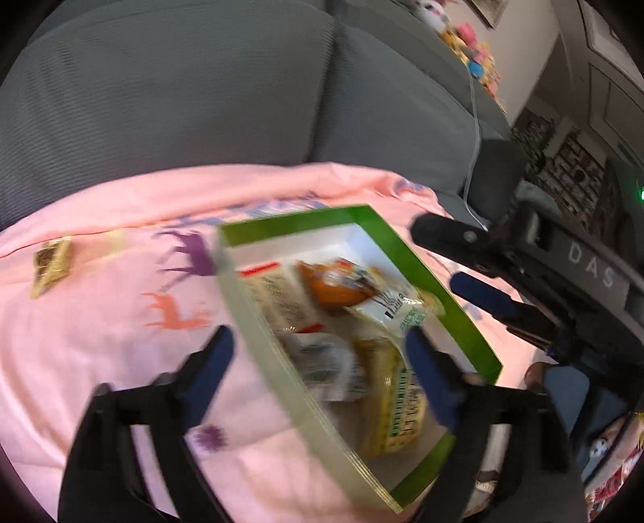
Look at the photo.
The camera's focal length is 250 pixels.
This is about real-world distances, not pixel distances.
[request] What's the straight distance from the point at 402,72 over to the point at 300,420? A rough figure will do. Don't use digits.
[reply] sixty-two centimetres
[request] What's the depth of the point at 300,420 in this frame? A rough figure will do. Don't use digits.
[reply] sixteen centimetres
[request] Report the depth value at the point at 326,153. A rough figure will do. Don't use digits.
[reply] forty-seven centimetres
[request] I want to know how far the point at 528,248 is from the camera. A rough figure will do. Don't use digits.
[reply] six centimetres
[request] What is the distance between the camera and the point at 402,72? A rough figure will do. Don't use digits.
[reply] forty centimetres
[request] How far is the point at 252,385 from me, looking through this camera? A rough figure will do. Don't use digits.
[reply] nineteen centimetres
